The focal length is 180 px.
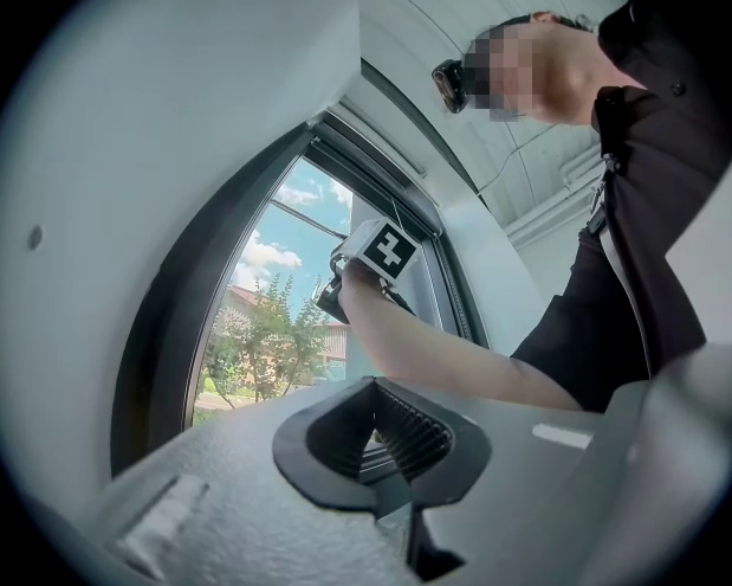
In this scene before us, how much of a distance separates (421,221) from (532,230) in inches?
68.21

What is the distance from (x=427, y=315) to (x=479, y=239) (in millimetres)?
412

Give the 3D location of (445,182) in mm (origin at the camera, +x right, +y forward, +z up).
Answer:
(493, 954, 691)

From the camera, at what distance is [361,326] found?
0.714 feet

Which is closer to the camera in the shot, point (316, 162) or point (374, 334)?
point (374, 334)

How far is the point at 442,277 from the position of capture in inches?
27.27

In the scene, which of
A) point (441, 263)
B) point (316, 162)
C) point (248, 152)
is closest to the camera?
point (248, 152)

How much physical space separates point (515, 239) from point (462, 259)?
59.10 inches

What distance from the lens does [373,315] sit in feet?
0.698

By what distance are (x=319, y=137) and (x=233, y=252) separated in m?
0.506

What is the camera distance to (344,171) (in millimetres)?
522

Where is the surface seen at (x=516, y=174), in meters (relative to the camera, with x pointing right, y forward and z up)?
(1.578, 1.323, 1.254)

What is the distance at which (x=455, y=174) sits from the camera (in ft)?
2.946

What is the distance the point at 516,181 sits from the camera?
138.8 centimetres

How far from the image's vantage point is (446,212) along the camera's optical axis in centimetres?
88.3

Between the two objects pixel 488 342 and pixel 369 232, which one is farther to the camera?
pixel 488 342

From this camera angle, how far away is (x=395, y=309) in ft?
0.703

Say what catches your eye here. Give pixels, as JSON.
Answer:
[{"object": "window", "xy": [267, 324]}]
